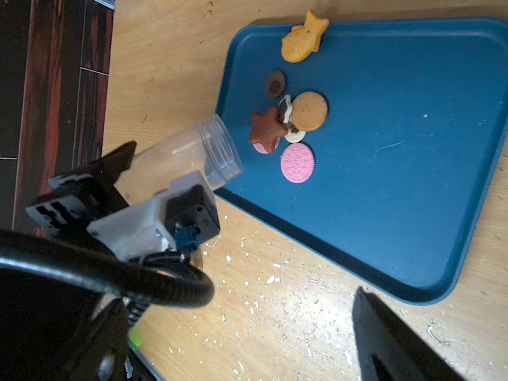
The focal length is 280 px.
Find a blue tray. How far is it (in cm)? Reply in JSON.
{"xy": [414, 164], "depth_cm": 24.2}
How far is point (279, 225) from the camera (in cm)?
32.2
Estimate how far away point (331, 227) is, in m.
0.289
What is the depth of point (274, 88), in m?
0.345
